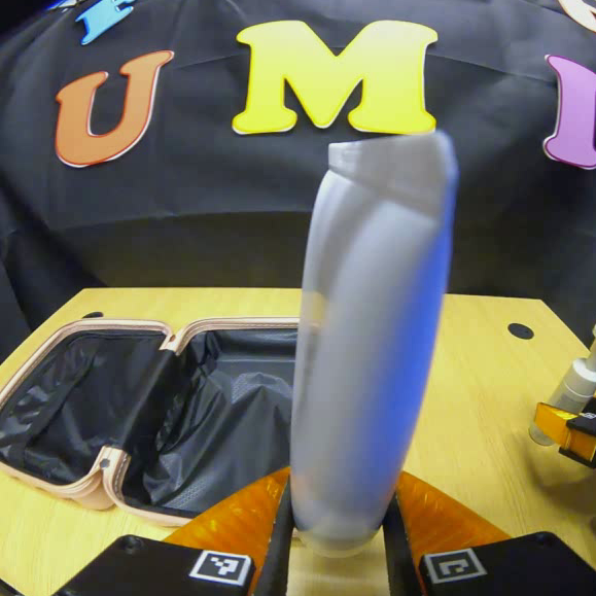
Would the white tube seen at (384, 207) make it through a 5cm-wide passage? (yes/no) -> yes
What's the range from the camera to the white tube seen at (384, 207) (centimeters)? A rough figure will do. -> roughly 6cm
